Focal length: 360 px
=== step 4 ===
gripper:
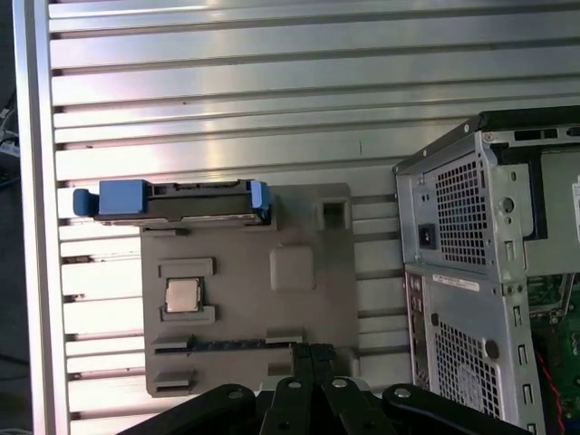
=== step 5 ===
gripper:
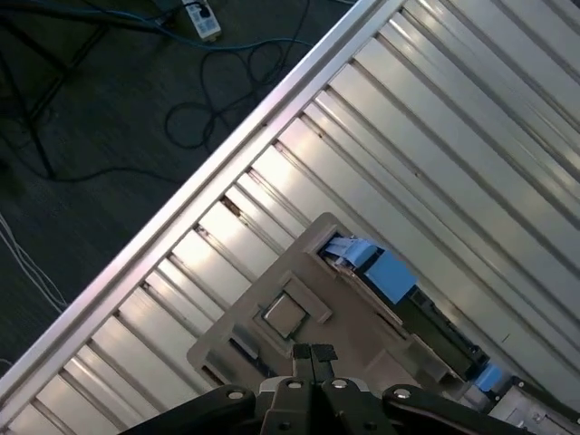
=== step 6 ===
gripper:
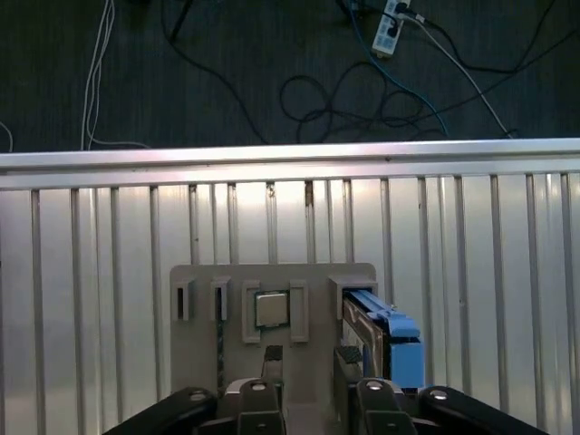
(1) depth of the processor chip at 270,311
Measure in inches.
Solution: roughly 13.9 inches
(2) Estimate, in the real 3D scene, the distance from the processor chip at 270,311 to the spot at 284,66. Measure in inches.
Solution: roughly 42.3 inches
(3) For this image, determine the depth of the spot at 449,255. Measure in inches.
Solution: roughly 14.9 inches
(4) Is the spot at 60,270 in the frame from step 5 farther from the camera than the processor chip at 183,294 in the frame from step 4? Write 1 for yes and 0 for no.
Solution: 1
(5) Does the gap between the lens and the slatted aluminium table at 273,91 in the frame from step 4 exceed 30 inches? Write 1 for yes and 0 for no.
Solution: 0
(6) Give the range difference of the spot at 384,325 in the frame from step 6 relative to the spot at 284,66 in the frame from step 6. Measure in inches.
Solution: roughly -39.5 inches
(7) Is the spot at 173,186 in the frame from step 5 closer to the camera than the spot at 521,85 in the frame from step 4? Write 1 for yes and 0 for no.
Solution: 0
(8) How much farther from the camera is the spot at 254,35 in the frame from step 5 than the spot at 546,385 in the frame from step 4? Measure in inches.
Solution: 34.4 inches
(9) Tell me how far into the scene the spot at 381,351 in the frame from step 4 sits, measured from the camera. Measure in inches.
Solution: roughly 14.8 inches
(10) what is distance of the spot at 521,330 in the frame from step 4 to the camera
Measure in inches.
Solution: roughly 8.1 inches
